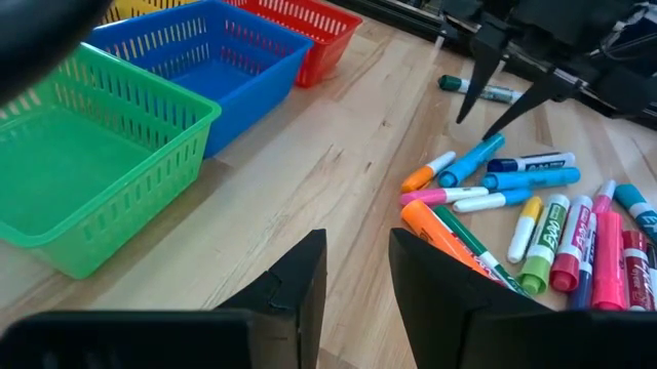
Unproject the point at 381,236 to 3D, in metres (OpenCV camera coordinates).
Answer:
(0.035, 0.034, 0.230)

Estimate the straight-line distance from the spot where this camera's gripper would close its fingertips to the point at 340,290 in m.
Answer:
0.09

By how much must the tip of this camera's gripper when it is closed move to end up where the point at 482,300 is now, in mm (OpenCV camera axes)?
(18, 2, -48)

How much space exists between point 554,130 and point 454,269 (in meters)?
0.45

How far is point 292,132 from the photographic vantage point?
11.46 inches

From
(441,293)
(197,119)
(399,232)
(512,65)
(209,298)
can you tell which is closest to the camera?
(441,293)

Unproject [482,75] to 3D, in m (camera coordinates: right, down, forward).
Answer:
(0.140, -0.103, 0.304)

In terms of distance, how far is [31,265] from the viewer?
161mm

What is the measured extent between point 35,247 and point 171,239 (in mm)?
75

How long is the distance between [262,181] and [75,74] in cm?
13.4

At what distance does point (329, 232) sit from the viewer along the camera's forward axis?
221 mm

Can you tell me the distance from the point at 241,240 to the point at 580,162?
0.39 metres

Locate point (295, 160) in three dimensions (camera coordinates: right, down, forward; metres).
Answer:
(-0.028, -0.022, 0.265)

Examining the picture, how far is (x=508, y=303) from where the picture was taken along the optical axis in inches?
2.37

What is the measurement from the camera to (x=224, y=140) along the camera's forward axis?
246mm

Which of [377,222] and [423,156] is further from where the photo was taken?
[423,156]

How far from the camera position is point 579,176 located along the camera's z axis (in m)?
0.33

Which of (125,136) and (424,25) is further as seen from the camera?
(424,25)

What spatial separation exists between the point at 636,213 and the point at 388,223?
0.865 feet

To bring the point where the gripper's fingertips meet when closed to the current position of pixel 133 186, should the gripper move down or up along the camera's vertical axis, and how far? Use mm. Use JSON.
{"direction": "up", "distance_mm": 20}

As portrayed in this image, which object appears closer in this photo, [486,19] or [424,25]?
[486,19]

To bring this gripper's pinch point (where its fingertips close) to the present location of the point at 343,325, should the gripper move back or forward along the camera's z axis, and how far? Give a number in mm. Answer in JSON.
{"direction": "forward", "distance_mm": 69}

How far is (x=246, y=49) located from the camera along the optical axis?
32.2 cm

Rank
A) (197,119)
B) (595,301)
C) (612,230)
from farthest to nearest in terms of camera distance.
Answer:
(612,230), (595,301), (197,119)

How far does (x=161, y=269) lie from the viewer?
6.94 inches

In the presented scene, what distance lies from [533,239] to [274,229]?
194 mm

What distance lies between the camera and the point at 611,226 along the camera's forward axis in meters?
0.28
